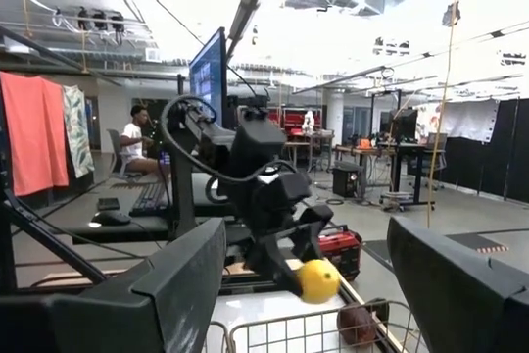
Does a 3 cm opening suffice to grasp the lemon across its width? Answer yes or no. -> no
I want to know how far the lemon is from the camera. In centimeters, please. -> around 38.8 cm
